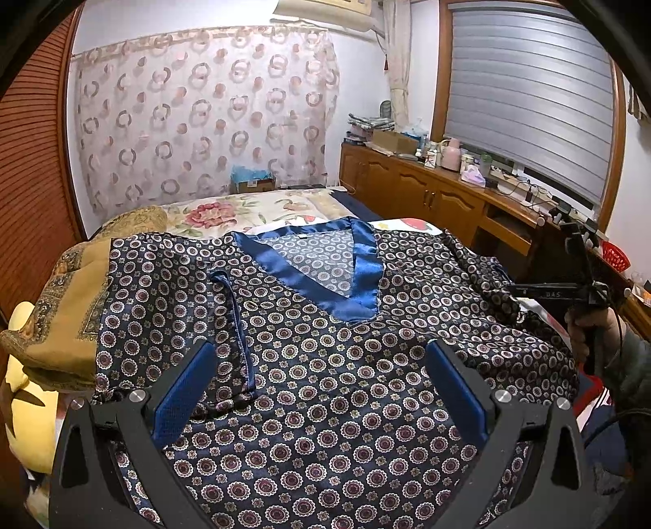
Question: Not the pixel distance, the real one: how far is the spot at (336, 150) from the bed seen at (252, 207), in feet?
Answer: That's roughly 4.4 ft.

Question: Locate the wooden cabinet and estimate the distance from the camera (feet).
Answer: (427, 191), 4.8 ft

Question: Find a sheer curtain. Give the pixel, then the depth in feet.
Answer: (203, 114), 5.0 ft

